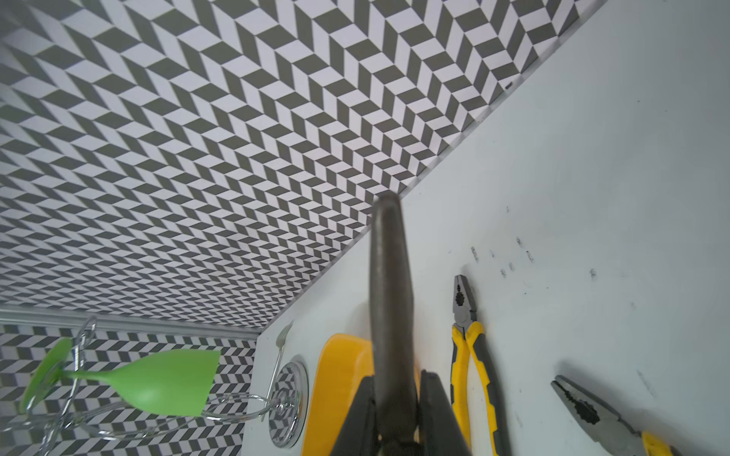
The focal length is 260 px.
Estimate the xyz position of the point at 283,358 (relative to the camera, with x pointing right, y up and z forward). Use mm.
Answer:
(-228, -283, 623)

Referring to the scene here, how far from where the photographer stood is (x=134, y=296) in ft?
2.049

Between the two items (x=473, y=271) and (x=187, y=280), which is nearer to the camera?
(x=473, y=271)

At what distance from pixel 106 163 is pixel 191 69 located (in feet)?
0.664

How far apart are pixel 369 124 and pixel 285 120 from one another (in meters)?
0.114

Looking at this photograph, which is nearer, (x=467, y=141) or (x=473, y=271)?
(x=473, y=271)

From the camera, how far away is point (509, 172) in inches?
12.24

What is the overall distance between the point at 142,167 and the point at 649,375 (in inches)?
23.65

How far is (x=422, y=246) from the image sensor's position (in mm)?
383

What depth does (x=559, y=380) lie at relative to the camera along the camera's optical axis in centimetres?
20.5

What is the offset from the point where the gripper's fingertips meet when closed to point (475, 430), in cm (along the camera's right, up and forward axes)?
(9.4, -13.2, 16.2)

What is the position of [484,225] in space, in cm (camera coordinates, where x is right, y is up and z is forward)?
(13.2, 1.1, 31.3)

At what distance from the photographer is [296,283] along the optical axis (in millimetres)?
684

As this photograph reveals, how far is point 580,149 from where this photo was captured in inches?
10.18

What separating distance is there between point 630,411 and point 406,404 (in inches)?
8.84

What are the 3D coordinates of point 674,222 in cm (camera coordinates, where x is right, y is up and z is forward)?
(22.7, 1.0, 19.4)

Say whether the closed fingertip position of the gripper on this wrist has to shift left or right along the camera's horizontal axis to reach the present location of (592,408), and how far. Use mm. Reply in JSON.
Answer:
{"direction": "right", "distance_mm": 151}

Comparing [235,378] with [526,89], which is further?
[235,378]

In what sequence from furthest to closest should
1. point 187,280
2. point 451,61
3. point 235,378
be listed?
point 235,378
point 187,280
point 451,61

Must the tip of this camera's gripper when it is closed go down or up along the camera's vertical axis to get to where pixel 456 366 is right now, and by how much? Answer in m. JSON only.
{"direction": "down", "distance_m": 0.078}

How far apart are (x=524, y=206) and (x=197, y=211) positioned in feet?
1.682

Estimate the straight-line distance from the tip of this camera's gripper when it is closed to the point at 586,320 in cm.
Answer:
21.2

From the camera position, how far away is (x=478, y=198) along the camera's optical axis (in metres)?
0.333

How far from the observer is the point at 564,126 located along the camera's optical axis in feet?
0.911

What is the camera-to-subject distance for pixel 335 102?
328mm

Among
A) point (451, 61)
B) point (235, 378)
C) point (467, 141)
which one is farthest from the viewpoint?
point (235, 378)

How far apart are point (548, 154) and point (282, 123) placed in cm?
32.8
